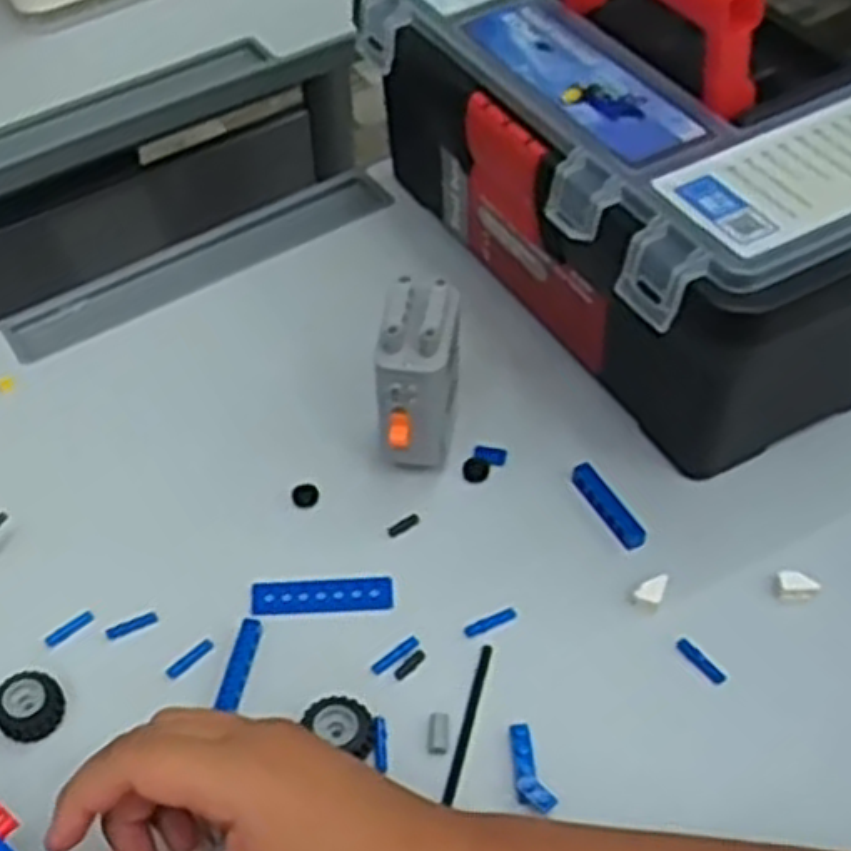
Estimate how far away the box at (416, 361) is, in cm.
50.7
